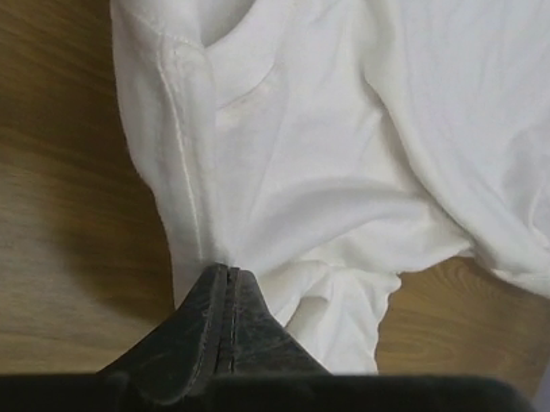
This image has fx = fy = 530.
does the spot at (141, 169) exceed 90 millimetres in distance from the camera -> yep
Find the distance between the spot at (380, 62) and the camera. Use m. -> 0.278 metres
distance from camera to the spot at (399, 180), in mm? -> 319 millimetres
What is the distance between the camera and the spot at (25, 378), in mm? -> 33 millimetres
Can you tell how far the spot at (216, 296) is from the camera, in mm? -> 117 millimetres
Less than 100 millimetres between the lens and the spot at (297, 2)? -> nope
